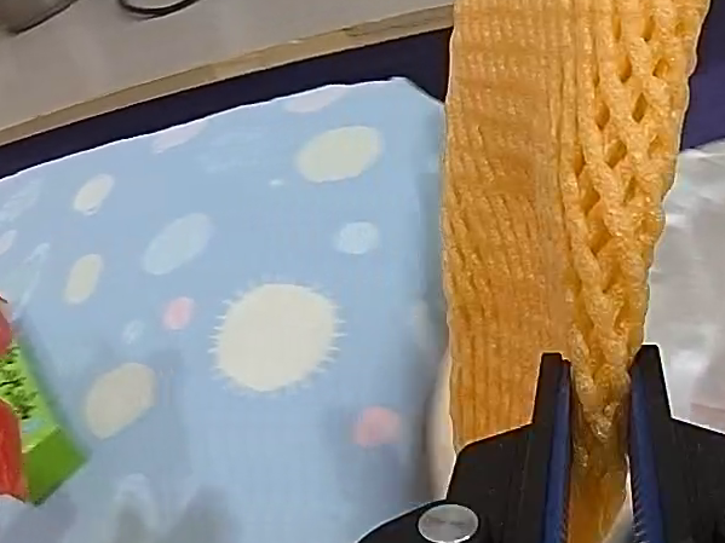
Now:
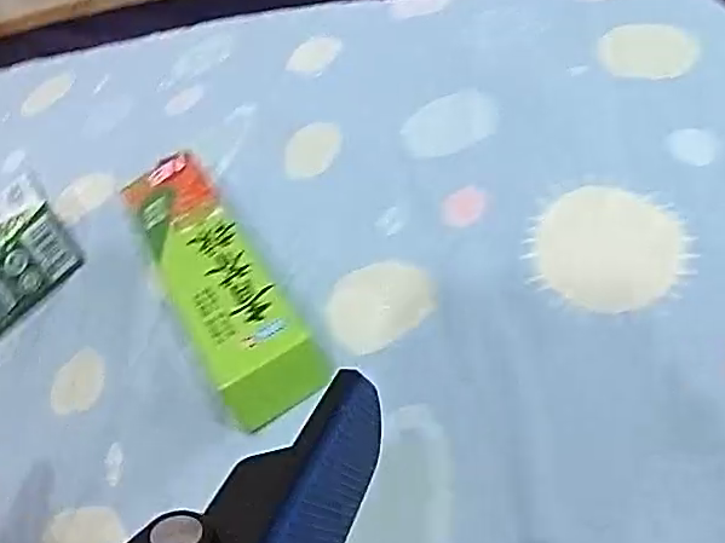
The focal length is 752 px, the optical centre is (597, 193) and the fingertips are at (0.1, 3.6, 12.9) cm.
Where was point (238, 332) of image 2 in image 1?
[13, 430]
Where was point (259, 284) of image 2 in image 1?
[29, 391]
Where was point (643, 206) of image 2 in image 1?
[308, 296]
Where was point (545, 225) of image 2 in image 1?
[229, 322]
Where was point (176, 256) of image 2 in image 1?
out of view
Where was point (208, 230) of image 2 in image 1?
[1, 352]
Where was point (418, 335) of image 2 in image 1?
[142, 420]
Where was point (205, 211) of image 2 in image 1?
[0, 337]
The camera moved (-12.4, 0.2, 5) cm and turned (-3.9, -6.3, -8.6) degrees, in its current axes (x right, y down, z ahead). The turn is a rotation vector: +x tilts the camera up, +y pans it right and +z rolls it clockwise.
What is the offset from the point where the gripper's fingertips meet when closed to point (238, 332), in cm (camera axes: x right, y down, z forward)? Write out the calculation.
Same point in image 1: (13, 430)
Lens distortion: too large to triangulate
Depth by eye: about 23.7 cm
Right of the camera: about -12.5 cm
Down from the camera: about 4.9 cm
From the fingertips = (right, down, depth) - fingertips = (-12.5, 4.9, 23.7) - (0.1, 3.6, 12.9) = (-12.6, 1.3, 10.8) cm
Would the fingertips close on that exact spot? no
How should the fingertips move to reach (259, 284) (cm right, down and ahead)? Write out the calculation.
Same point in image 1: (29, 391)
Lens distortion: too large to triangulate
Depth by eye: about 25.3 cm
Right of the camera: about -12.3 cm
Down from the camera: about 3.3 cm
From the fingertips = (right, down, depth) - fingertips = (-12.3, 3.3, 25.3) - (0.1, 3.6, 12.9) = (-12.4, -0.3, 12.4) cm
Would the fingertips close on that exact spot? no
